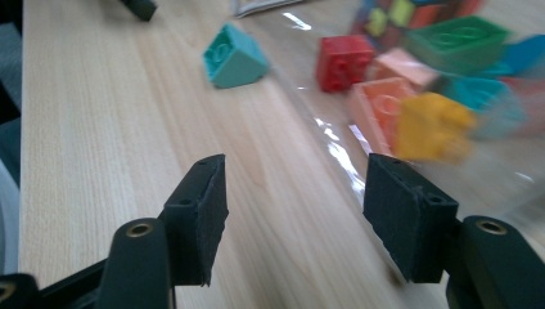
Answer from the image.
> gripper aperture needed for the teal block located at (233, 57)? Answer in a sentence.
My estimate is 43 mm.
